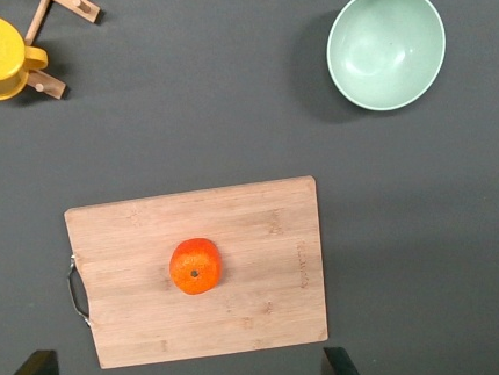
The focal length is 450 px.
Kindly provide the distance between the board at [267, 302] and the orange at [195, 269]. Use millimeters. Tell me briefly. Somewhere around 133 mm.
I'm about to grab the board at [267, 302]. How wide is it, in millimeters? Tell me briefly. About 324 mm, judging by the image.
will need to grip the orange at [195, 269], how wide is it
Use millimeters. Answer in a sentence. It measures about 63 mm.
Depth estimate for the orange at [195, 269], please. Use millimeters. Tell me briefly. Roughly 552 mm from the viewpoint.
